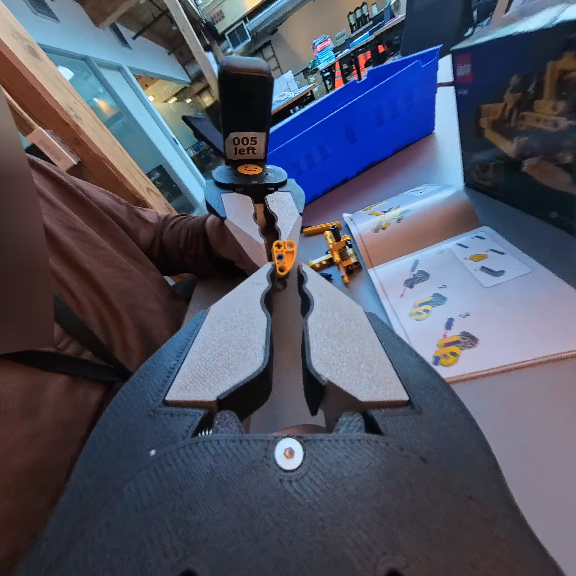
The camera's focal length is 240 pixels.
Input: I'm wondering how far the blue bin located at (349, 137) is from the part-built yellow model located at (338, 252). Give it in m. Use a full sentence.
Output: A straight line from the part-built yellow model located at (338, 252) to the blue bin located at (349, 137) would be 0.235 meters long.
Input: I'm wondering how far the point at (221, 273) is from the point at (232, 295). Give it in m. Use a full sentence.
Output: A straight line from the point at (232, 295) to the point at (221, 273) would be 0.269 meters long.
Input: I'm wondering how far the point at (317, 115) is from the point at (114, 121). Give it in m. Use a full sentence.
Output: A straight line from the point at (114, 121) to the point at (317, 115) would be 4.554 meters long.
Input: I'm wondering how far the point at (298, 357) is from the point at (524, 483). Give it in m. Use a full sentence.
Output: A straight line from the point at (524, 483) to the point at (298, 357) would be 0.140 meters long.
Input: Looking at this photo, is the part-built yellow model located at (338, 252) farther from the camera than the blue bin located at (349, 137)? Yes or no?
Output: no
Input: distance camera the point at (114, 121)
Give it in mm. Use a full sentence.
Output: From the viewpoint of this photo, the point at (114, 121) is 3578 millimeters away.
